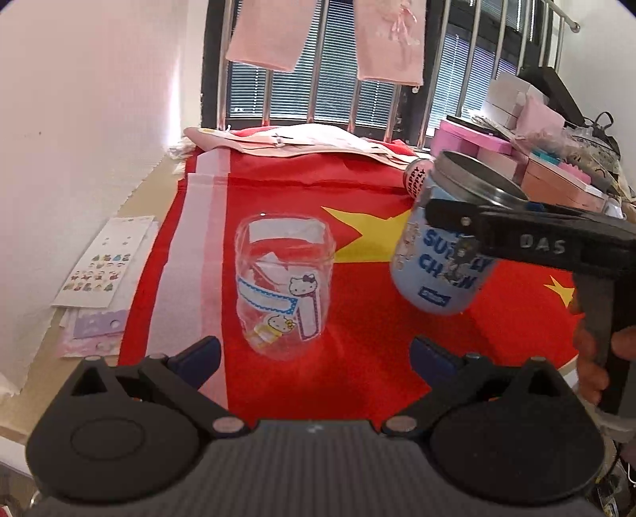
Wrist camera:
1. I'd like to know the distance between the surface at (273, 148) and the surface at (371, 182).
234 mm.
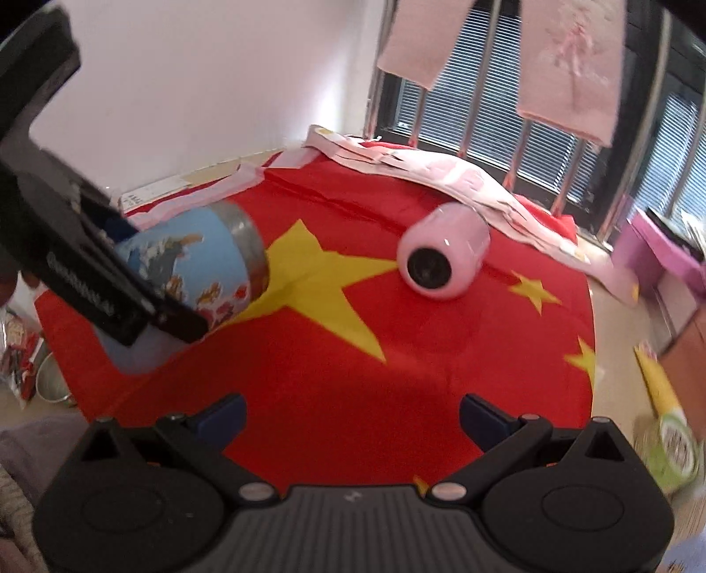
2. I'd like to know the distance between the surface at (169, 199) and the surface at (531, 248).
599 mm.
